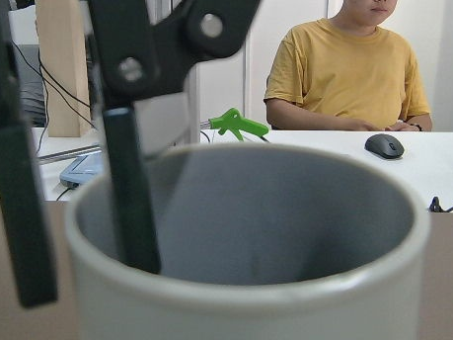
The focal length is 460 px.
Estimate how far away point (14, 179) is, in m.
0.101
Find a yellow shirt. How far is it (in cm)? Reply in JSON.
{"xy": [331, 71], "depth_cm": 155.8}
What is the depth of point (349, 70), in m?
1.556
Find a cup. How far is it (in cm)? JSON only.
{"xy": [291, 246], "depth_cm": 14.6}
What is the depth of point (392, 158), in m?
1.070
